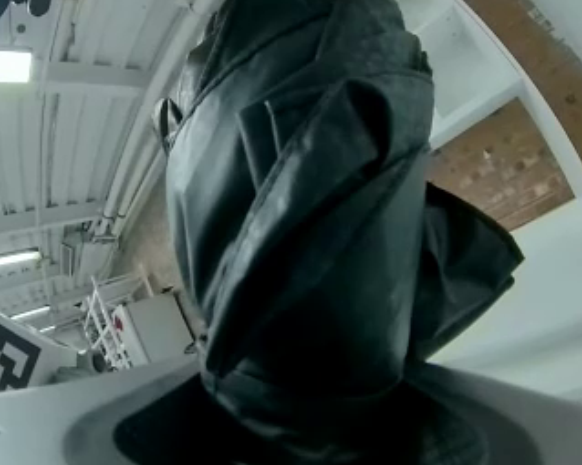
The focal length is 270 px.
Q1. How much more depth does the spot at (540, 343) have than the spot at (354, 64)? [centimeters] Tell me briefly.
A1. By about 41.1 cm.

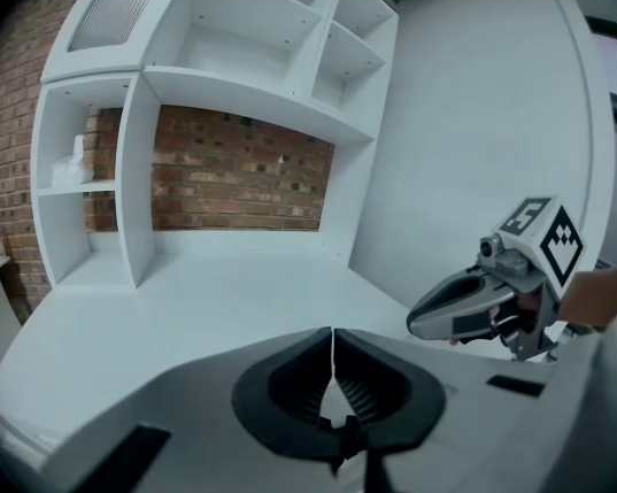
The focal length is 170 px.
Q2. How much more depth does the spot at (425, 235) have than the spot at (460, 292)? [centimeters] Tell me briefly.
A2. By about 54.5 cm.

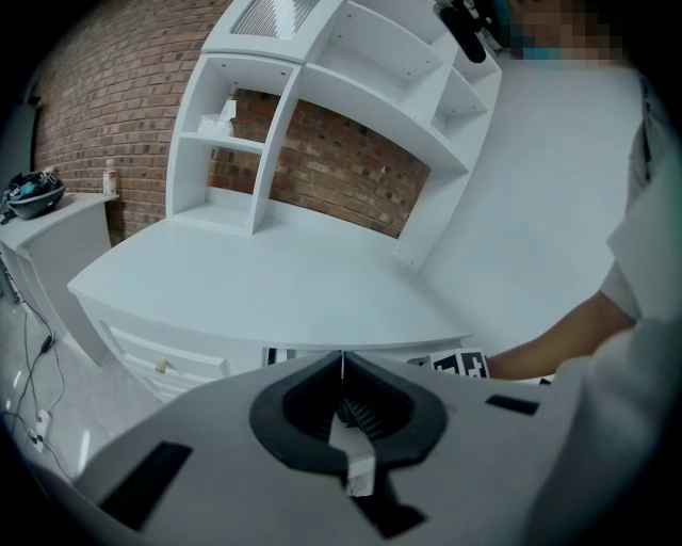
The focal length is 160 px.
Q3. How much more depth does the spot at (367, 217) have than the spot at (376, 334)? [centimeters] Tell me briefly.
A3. By about 56.1 cm.

